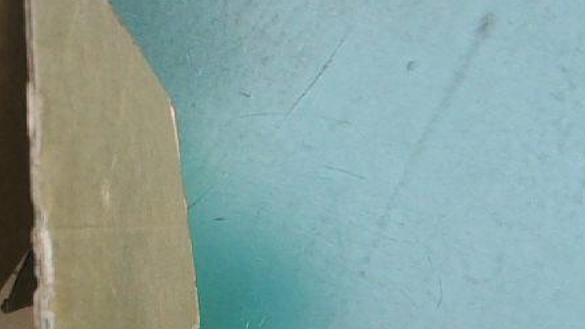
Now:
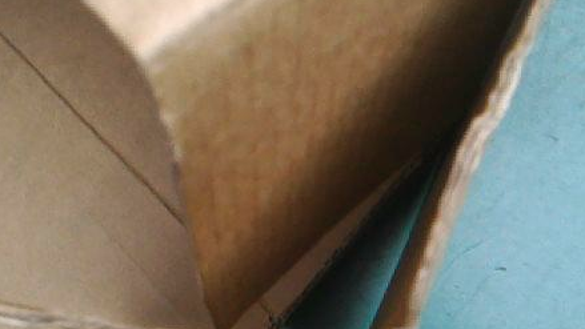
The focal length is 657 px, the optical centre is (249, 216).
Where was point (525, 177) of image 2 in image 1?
[227, 134]
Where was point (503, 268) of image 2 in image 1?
[220, 219]
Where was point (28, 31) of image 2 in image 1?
out of view
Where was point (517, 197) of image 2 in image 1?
[223, 153]
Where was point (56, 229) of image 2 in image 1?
out of view
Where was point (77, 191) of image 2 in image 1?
out of view
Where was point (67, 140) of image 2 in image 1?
out of view
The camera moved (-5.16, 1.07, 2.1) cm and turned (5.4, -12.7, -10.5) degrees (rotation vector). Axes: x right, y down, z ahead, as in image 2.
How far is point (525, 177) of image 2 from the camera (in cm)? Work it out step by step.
Match in image 1: (227, 134)
Lens distortion: small
Corrected for the turn = (227, 134) rotated by (-5.4, 12.7, 10.5) degrees = (383, 206)
Disparity in x = 383 - 525 = -142 px
Pixels from centre = 383 - 249 = 134 px
Depth = (focal length * move right - pixels from centre * move ahead) / disparity = (657 * (-5.16) - 134 * 2.1) / (-142) = (-3390.12 - 281.4) / (-142) = -3671.52 / (-142) = 25.9 cm
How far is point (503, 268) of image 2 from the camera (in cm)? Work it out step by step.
Match in image 1: (220, 219)
Lens distortion: small
Corrected for the turn = (220, 219) rotated by (-5.4, 12.7, 10.5) degrees = (361, 290)
Disparity in x = 361 - 503 = -142 px
Pixels from centre = 361 - 249 = 112 px
Depth = (focal length * move right - pixels from centre * move ahead) / disparity = (657 * (-5.16) - 112 * 2.1) / (-142) = (-3390.12 - 235.2) / (-142) = -3625.32 / (-142) = 25.5 cm
